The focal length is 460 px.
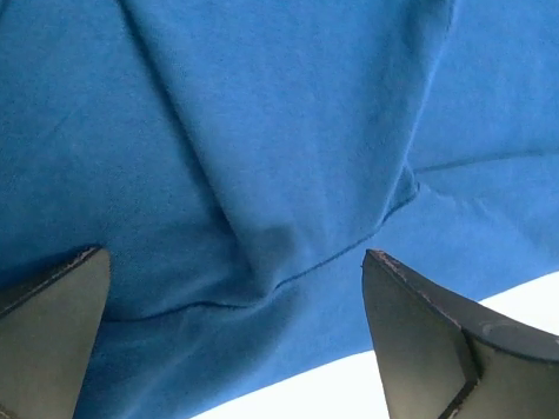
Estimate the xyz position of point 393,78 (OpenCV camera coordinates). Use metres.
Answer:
(0.043, -0.050, 0.178)

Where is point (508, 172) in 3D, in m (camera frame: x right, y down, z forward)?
(0.128, -0.021, 0.265)

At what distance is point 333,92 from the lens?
169 mm

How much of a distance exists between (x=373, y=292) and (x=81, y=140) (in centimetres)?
9.4

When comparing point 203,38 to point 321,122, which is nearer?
point 203,38

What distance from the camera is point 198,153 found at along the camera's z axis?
5.66 inches

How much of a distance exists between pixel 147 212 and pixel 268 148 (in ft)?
0.151

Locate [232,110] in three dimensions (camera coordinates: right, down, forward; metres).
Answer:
(-0.015, -0.031, 0.145)

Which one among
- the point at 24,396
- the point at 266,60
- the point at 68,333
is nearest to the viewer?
the point at 24,396

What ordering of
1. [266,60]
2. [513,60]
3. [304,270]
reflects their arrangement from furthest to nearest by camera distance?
[513,60], [304,270], [266,60]

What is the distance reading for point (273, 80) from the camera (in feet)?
0.502

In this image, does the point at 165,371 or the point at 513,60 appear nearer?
the point at 165,371

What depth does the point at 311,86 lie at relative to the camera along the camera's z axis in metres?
0.163

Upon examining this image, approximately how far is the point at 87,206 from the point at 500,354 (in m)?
0.111

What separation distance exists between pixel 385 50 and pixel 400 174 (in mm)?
55

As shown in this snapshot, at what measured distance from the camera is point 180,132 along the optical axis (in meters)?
0.141

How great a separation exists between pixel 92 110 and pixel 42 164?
0.066ft

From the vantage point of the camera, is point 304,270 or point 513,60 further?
point 513,60

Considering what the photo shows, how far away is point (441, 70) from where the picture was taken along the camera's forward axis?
20.4 centimetres

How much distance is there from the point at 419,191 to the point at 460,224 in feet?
0.153

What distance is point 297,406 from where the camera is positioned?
0.242 meters

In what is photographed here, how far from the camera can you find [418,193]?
216 millimetres

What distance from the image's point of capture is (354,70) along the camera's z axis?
17.1cm
